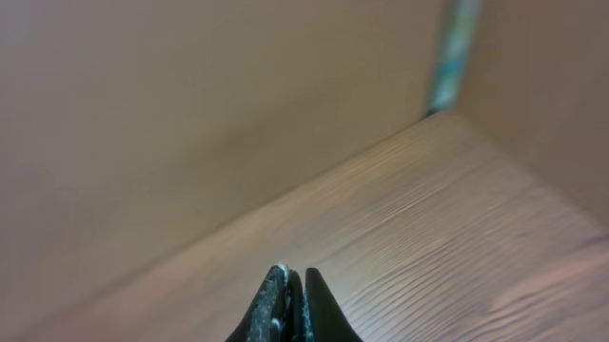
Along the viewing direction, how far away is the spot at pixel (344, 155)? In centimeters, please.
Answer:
69.0
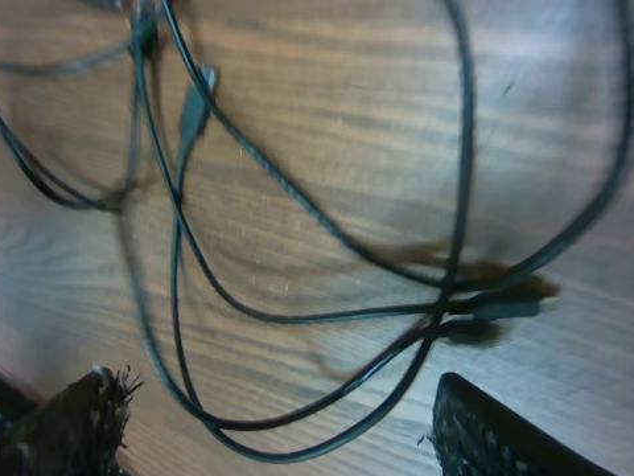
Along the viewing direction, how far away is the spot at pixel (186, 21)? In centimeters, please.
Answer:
22.2
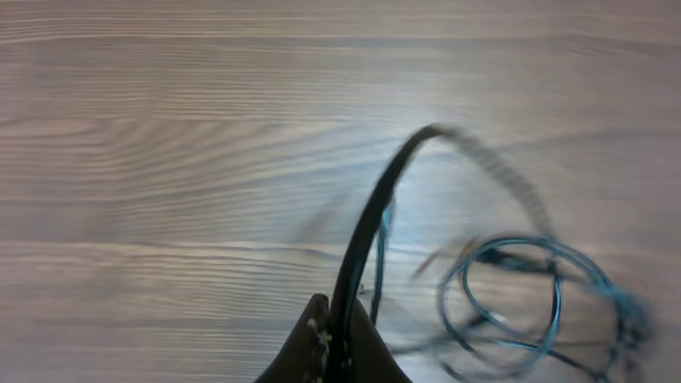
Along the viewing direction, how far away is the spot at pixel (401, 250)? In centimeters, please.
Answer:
33.5
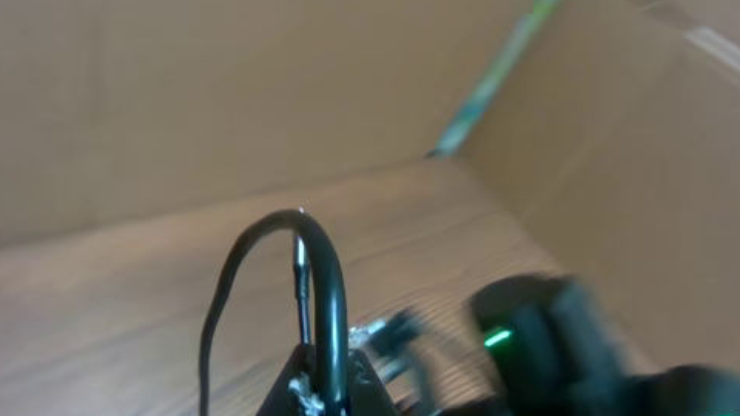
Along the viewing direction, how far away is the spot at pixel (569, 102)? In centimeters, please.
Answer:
91.7
